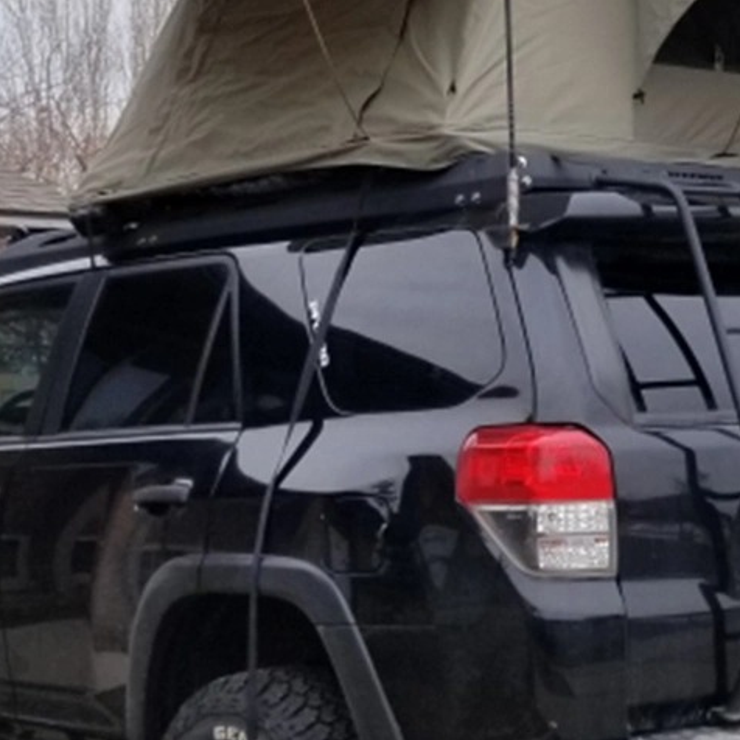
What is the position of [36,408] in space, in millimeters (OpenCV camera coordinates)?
(-968, 110, 6253)

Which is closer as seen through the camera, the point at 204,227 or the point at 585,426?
the point at 585,426

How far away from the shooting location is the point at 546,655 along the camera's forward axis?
14.7ft

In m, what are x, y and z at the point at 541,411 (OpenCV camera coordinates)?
(0.38, 0.09, 4.68)

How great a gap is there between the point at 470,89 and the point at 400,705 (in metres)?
1.53

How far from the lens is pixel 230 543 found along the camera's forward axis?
5227 millimetres

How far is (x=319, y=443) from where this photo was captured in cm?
513

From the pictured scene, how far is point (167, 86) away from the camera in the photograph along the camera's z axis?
6425 mm

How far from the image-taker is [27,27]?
31.9 meters

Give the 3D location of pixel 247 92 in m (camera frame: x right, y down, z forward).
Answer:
(-0.34, -0.78, 6.03)

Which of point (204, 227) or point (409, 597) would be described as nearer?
point (409, 597)

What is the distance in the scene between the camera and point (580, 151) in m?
5.28

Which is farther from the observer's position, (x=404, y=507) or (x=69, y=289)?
(x=69, y=289)

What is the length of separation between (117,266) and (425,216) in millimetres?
1275

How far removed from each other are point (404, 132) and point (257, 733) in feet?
4.95

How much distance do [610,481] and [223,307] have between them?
1.49 m

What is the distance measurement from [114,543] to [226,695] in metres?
0.66

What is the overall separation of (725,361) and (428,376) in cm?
69

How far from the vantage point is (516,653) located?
452cm

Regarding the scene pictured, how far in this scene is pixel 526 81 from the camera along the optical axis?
530 centimetres

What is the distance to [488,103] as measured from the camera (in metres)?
5.24
